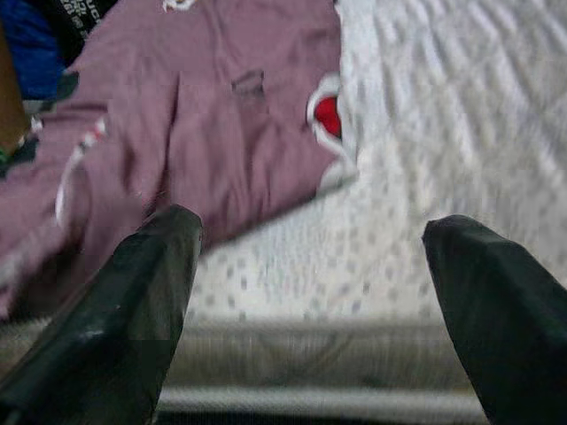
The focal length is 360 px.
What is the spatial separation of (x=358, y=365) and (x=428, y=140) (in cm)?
22.5

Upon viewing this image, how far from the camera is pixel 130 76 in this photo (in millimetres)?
318

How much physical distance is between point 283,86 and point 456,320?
0.34 m

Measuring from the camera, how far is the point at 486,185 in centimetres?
31.3

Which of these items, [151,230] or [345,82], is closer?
[151,230]

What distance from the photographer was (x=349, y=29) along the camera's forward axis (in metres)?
0.52

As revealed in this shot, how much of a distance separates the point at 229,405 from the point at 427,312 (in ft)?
0.60

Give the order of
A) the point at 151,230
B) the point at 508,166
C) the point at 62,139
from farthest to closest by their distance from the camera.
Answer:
the point at 62,139, the point at 508,166, the point at 151,230

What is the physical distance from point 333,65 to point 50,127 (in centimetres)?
34.7

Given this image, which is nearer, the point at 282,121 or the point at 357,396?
the point at 357,396

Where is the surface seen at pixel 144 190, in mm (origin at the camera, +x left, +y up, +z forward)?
(100, 14, 263)

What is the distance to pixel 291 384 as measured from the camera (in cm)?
28.3

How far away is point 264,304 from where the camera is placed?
27.4 cm

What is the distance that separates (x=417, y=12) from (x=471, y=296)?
55.6 centimetres

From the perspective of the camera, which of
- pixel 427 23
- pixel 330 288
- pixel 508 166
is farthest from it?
pixel 427 23

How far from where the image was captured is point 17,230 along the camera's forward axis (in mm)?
271

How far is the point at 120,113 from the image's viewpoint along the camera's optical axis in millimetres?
299

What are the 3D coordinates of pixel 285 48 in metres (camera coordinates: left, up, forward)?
(-0.004, 0.201, 0.447)

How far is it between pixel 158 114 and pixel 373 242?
208 mm

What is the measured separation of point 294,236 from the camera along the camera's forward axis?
12.11 inches

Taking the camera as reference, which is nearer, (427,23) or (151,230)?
(151,230)

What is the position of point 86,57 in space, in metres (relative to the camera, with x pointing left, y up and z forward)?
(0.300, 0.234, 0.551)

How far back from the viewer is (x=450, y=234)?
8.9 cm
